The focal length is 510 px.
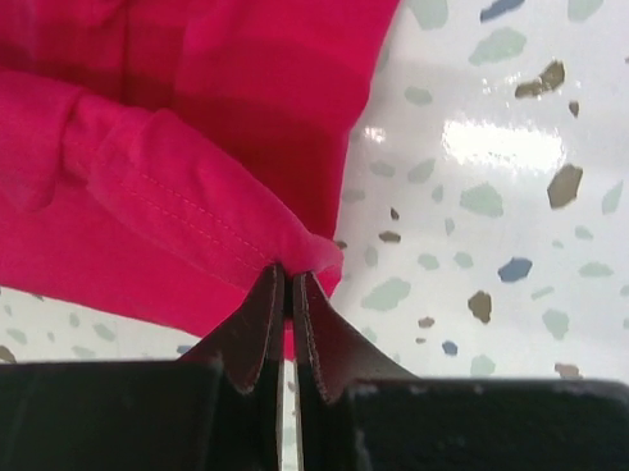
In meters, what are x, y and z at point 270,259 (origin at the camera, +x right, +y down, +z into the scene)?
(-0.013, 0.007, 0.151)

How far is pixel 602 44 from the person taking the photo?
18.8 centimetres

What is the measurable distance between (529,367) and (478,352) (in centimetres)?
2.7

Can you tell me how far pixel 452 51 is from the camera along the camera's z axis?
7.77 inches

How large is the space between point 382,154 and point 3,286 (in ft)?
0.720

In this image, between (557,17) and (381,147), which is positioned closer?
(557,17)

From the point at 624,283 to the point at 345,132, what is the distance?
0.481 feet

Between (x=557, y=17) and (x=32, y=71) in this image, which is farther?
(x=32, y=71)

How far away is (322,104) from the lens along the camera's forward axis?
0.679 ft

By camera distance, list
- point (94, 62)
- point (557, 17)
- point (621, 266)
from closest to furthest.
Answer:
1. point (557, 17)
2. point (94, 62)
3. point (621, 266)

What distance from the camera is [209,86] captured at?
0.211m

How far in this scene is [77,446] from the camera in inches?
1.19

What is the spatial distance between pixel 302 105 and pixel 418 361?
0.153 m

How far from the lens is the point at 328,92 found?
0.670ft

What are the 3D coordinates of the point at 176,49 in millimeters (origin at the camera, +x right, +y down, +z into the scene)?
(-58, -78, 206)

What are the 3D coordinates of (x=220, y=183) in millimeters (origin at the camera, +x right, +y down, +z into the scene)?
(-31, -17, 163)

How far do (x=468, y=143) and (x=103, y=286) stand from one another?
193mm

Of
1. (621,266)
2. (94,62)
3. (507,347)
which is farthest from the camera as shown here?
(507,347)

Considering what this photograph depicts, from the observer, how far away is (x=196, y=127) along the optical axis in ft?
0.719

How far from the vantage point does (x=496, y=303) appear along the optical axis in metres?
0.252

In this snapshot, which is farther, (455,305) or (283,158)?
(455,305)

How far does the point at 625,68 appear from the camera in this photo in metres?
0.191

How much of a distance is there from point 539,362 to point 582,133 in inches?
4.85
